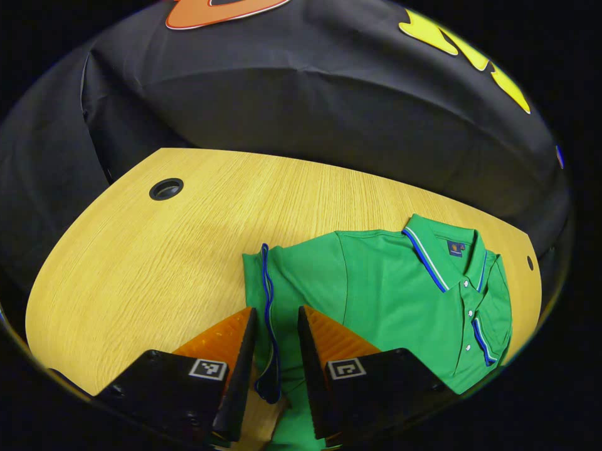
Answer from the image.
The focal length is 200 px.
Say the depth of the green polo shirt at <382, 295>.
The depth is 166 millimeters.
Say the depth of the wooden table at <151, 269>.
The depth is 151 millimeters.
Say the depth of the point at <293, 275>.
The depth is 172 millimeters.
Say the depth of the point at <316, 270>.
The depth is 179 millimeters.
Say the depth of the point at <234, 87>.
The depth is 236 millimeters.
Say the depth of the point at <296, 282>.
The depth is 167 millimeters.
